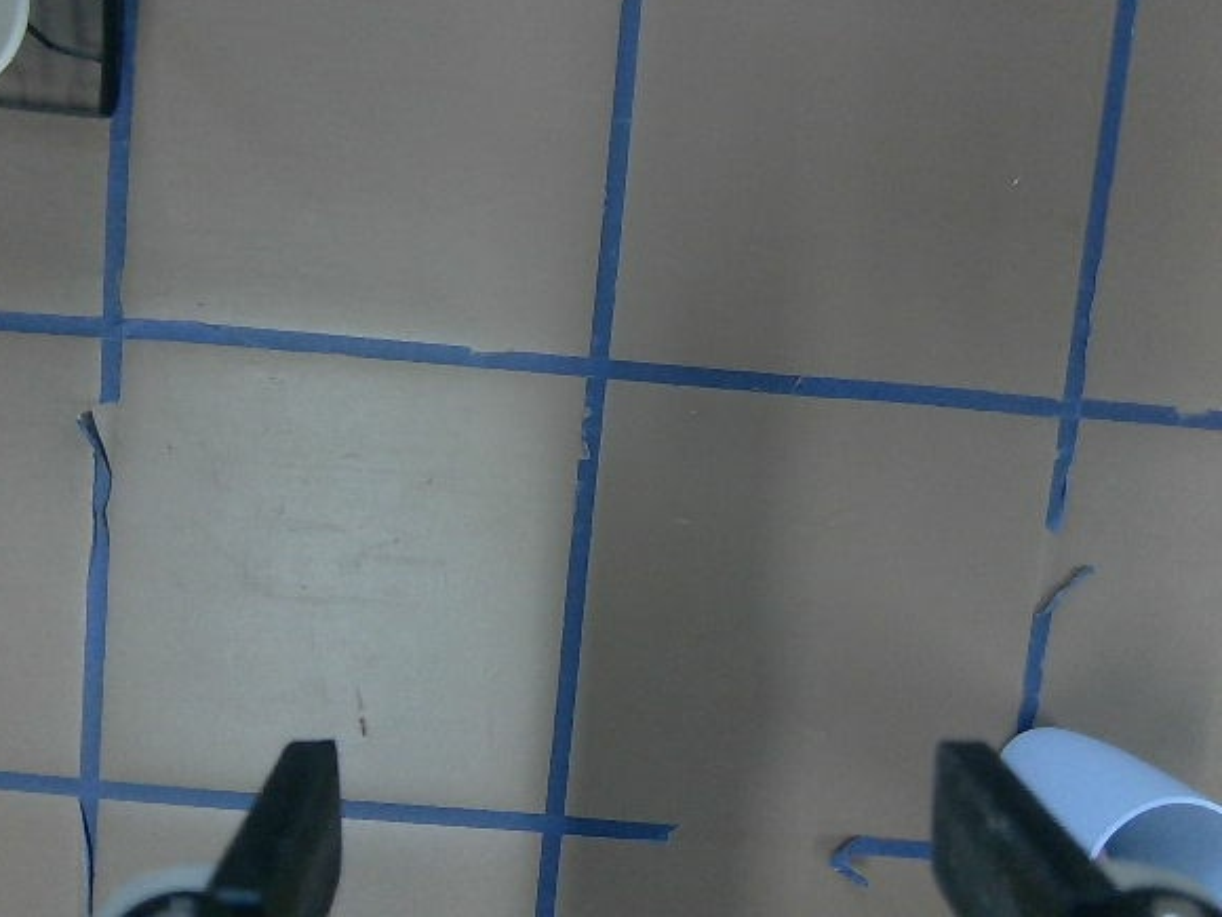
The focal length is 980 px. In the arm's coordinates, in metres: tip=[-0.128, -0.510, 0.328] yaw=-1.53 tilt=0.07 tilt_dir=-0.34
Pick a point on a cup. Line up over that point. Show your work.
Cup: at (1130, 812)
Going straight down, the gripper lands at: (565, 498)
Error right in the image ≈ 0.228 m
Error up in the image ≈ -0.122 m
Image right, in the arm's axes = (cos(yaw), sin(yaw)) = (cos(-1.53), sin(-1.53)) = (0.041, -0.999)
Image up, in the arm's axes = (-sin(yaw), cos(yaw)) = (0.999, 0.041)
Move = error right × image right + error up × image up = 0.228 × (0.041, -0.999) + (-0.122) × (0.999, 0.041) = (-0.113, -0.233) m
Target = tip + move = (-0.128, -0.510) + (-0.113, -0.233) = (-0.241, -0.743) m
Length of the move = √((-0.113)² + (-0.233)²) = 0.259 m
Lined up before moving (within 0.02 m)? 0.259 ≥ 0.02, so no
